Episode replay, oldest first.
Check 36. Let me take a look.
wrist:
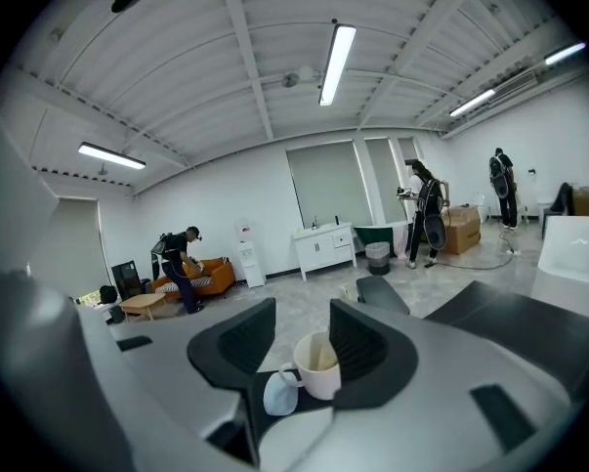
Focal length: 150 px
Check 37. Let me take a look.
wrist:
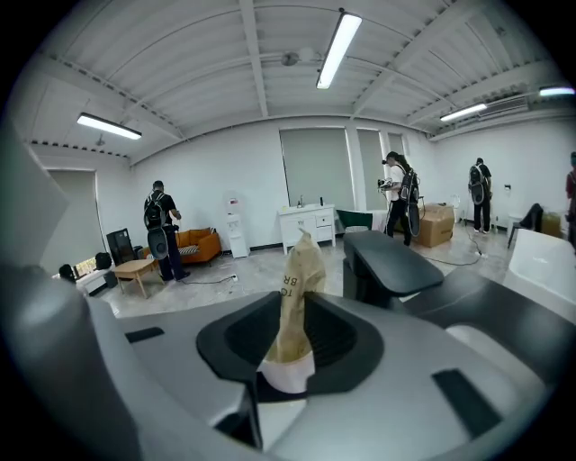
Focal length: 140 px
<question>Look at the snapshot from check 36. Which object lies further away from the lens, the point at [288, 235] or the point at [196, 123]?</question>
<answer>The point at [288, 235].</answer>
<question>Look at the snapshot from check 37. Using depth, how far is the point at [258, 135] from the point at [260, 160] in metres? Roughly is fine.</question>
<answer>Roughly 0.6m.</answer>
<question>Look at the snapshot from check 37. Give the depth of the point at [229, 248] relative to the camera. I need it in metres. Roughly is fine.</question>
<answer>Roughly 2.8m.</answer>
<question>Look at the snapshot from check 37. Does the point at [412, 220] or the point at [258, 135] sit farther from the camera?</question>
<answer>The point at [258, 135].</answer>
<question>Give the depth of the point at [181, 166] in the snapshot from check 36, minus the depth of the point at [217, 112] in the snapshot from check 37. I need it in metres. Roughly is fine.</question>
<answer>0.5m.</answer>
